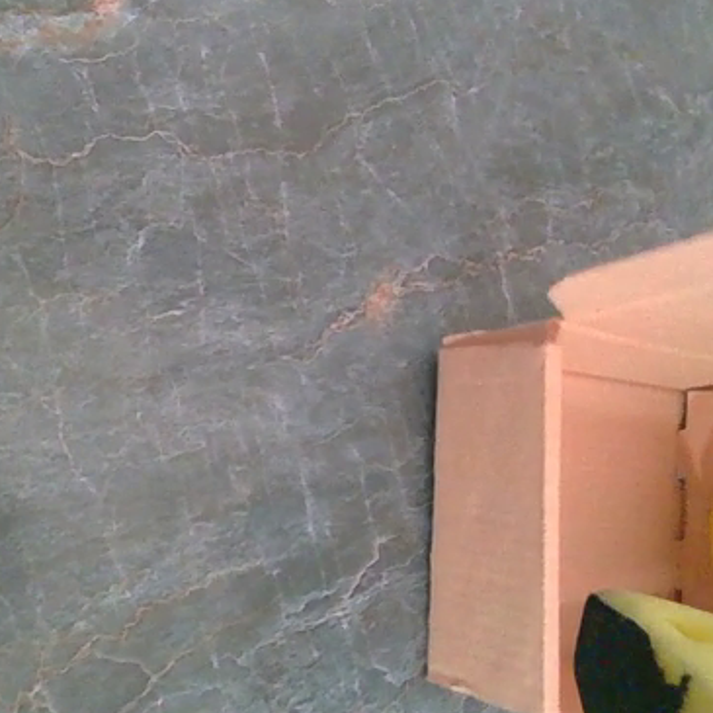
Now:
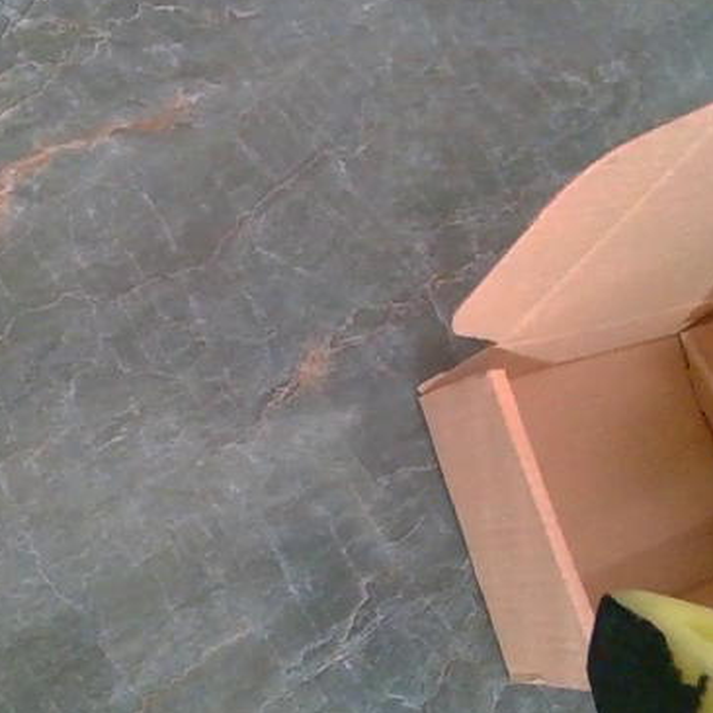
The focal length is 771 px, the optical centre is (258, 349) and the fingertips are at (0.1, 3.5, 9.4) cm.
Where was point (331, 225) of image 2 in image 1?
[430, 158]
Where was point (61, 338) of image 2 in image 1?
[142, 180]
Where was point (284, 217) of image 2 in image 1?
[389, 133]
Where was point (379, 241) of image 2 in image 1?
[469, 192]
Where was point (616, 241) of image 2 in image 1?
out of view
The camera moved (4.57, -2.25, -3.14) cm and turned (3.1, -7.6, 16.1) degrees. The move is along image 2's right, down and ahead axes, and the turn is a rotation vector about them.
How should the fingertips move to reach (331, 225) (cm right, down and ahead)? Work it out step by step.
Same point in image 1: (430, 158)
Lens distortion: small
With the camera's turn undone = (430, 158) rotated by (-3.1, 7.6, -16.1) degrees = (480, 140)
Disparity in x = 480 - 331 = 149 px
Pixels from centre = 480 - 258 = 222 px
Depth = (focal length * move right - pixels from centre * move ahead) / disparity = (771 * 4.57 - 222 * (-3.14)) / 149 = (3523.47 - (-697.08)) / 149 = 4220.55 / 149 = 28.3 cm
Right of the camera = (x - centre x) * depth / focal length = (331 - 258) * 28.3 / 771 = 2.7 cm
Down from the camera = (y - centre y) * depth / focal length = (225 - 349) * 28.3 / 771 = -4.6 cm
From the fingertips = (right, down, depth) - fingertips = (2.7, -4.6, 28.3) - (0.1, 3.5, 9.4) = (2.6, -8.1, 18.9) cm
Would the fingertips close on that exact spot? no
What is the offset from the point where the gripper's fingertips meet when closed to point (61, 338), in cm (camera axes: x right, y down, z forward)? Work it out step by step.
Same point in image 1: (142, 180)
Lens distortion: small
With the camera's turn undone = (142, 180) rotated by (-3.1, 7.6, -16.1) degrees = (209, 249)
Disparity in x = 209 - 61 = 148 px
Pixels from centre = 209 - 258 = -49 px
Depth = (focal length * move right - pixels from centre * move ahead) / disparity = (771 * 4.57 - (-49) * (-3.14)) / 148 = (3523.47 - 153.86) / 148 = 3369.61 / 148 = 22.8 cm
Right of the camera = (x - centre x) * depth / focal length = (61 - 258) * 22.8 / 771 = -5.8 cm
Down from the camera = (y - centre y) * depth / focal length = (338 - 349) * 22.8 / 771 = -0.3 cm
From the fingertips = (right, down, depth) - fingertips = (-5.8, -0.3, 22.8) - (0.1, 3.5, 9.4) = (-5.9, -3.8, 13.4) cm
Would the fingertips close on that exact spot? no
